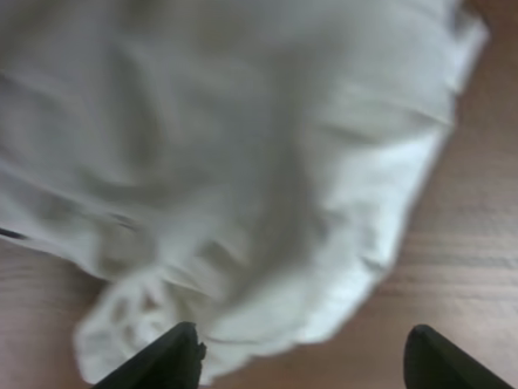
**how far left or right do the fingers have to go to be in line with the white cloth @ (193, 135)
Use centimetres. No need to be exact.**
4cm left.

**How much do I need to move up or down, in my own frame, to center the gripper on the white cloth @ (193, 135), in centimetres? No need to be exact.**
3cm up.

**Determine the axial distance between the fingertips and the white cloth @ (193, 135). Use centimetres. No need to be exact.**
8cm.

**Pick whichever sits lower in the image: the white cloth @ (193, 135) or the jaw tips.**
The jaw tips.

